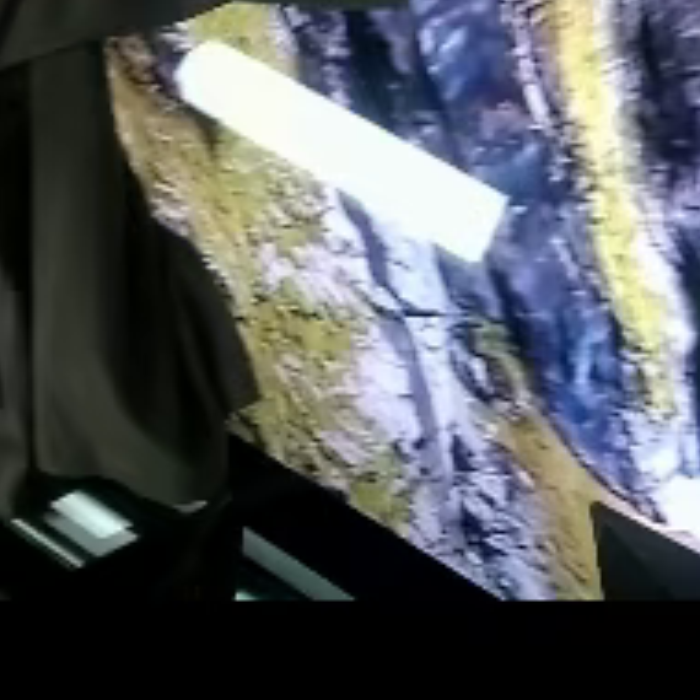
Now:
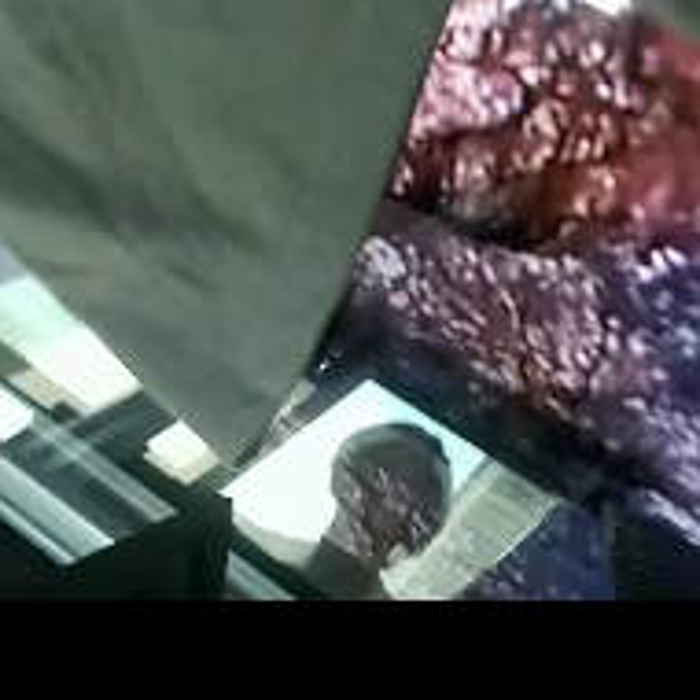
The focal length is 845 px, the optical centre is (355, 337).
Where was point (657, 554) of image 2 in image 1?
on the gripper
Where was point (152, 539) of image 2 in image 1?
on the gripper
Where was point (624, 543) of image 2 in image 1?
on the gripper
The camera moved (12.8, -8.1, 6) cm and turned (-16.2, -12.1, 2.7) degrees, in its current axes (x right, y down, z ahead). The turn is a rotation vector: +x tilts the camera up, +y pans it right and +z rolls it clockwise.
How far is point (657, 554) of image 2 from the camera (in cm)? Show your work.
Same point in image 1: it moves with the camera, so can't triangulate
Depth ≈ 13.6 cm
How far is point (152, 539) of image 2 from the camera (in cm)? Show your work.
Same point in image 1: it moves with the camera, so can't triangulate
Depth ≈ 13.7 cm
